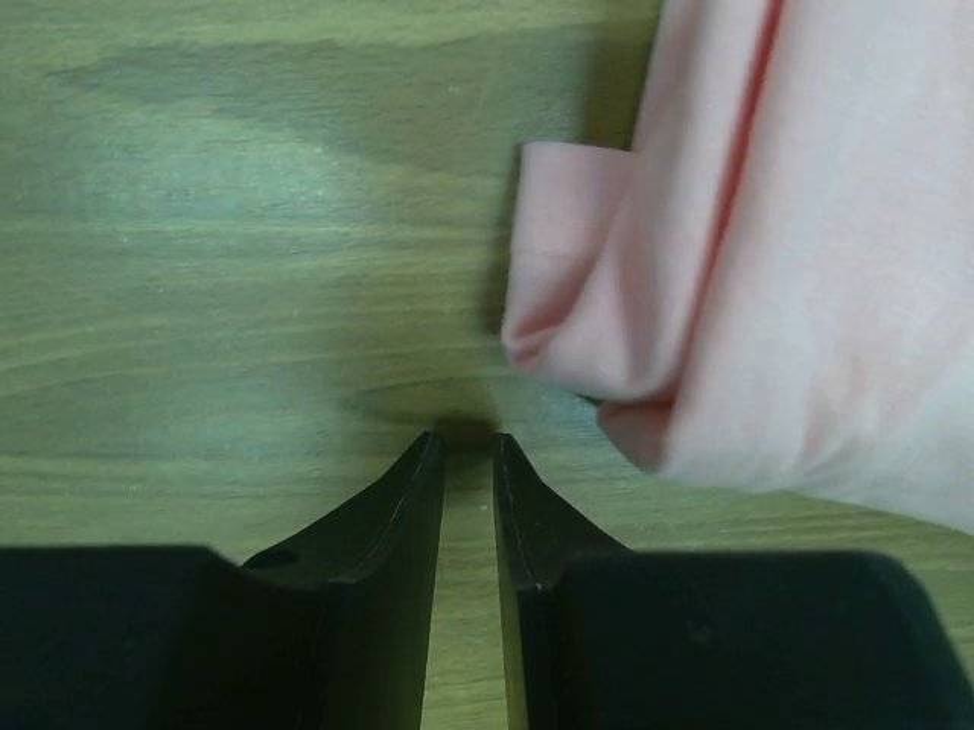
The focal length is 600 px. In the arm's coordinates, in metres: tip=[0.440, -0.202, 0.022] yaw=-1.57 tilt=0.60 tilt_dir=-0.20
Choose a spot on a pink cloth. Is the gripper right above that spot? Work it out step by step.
Pink cloth: at (749, 280)
Going straight down, the gripper lands at: (464, 440)
Gap right in the picture: about 0.047 m
Gap up in the picture: about 0.046 m
Picture right, in the arm's axes = (cos(yaw), sin(yaw)) = (cos(-1.57), sin(-1.57)) = (0.001, -1.000)
Picture up, in the arm's axes = (-sin(yaw), cos(yaw)) = (1.000, 0.001)
Move = gap right * picture right + gap up * picture up = 0.047 * (0.001, -1.000) + 0.046 * (1.000, 0.001) = (0.046, -0.047) m
Goal = tip + move = (0.440, -0.202) + (0.046, -0.047) = (0.486, -0.249) m
Distance to move = sqrt(0.046^2 + (-0.047)^2) = 0.066 m
Lined up (within 0.02 m)? 0.066 >= 0.02, so no
